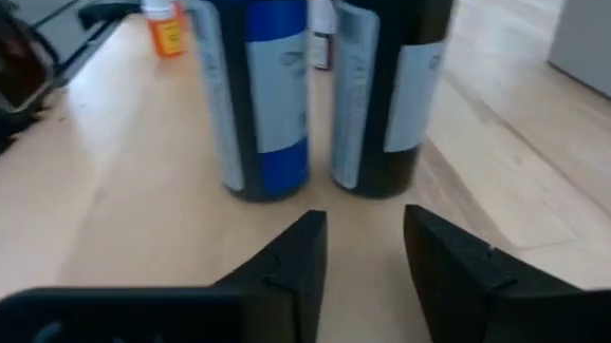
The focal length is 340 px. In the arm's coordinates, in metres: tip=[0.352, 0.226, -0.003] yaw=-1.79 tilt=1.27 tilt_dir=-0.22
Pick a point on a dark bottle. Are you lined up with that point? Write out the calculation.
Dark bottle: pixel (390, 83)
Going straight down, the gripper lands at: (365, 237)
Error right in the picture ≈ 0.006 m
Error up in the picture ≈ 0.016 m
Picture right, in the arm's axes = (cos(yaw), sin(yaw)) = (cos(-1.79), sin(-1.79)) = (-0.217, -0.976)
Picture up, in the arm's axes = (-sin(yaw), cos(yaw)) = (0.976, -0.217)
Move = error right * picture right + error up * picture up = 0.006 * (-0.217, -0.976) + 0.016 * (0.976, -0.217) = (0.014, -0.009) m
Goal = tip + move = (0.352, 0.226) + (0.014, -0.009) = (0.366, 0.217) m
Distance to move = sqrt(0.014^2 + (-0.009)^2) = 0.017 m
Lined up (within 0.02 m)? 0.017 < 0.02, so yes
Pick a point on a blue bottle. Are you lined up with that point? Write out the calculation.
Blue bottle: pixel (257, 83)
Going straight down, the gripper lands at: (365, 237)
Error right in the picture ≈ -0.032 m
Error up in the picture ≈ 0.016 m
Picture right, in the arm's axes = (cos(yaw), sin(yaw)) = (cos(-1.79), sin(-1.79)) = (-0.217, -0.976)
Picture up, in the arm's axes = (-sin(yaw), cos(yaw)) = (0.976, -0.217)
Move = error right * picture right + error up * picture up = -0.032 * (-0.217, -0.976) + 0.016 * (0.976, -0.217) = (0.023, 0.028) m
Goal = tip + move = (0.352, 0.226) + (0.023, 0.028) = (0.375, 0.254) m
Distance to move = sqrt(0.023^2 + 0.028^2) = 0.036 m
Lined up (within 0.02 m)? 0.036 >= 0.02, so no
